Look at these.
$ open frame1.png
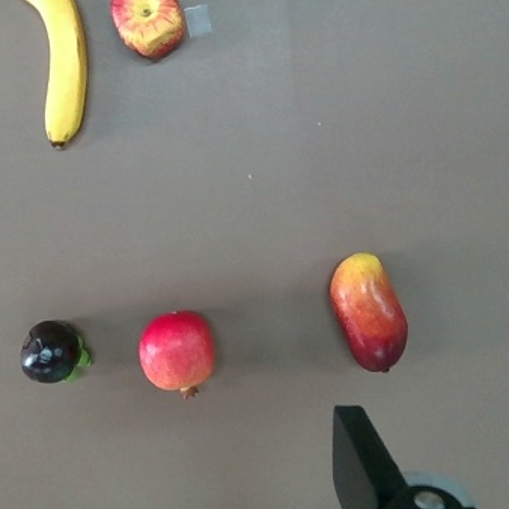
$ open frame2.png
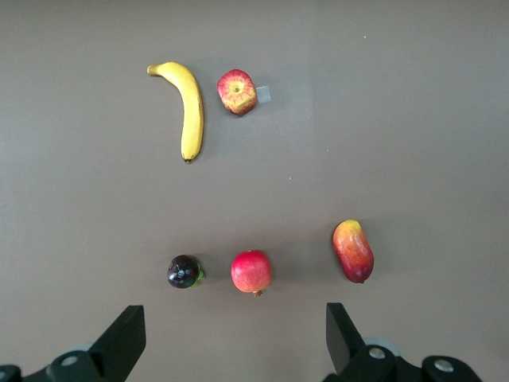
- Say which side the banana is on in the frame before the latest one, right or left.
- left
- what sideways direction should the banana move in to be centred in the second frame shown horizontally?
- right
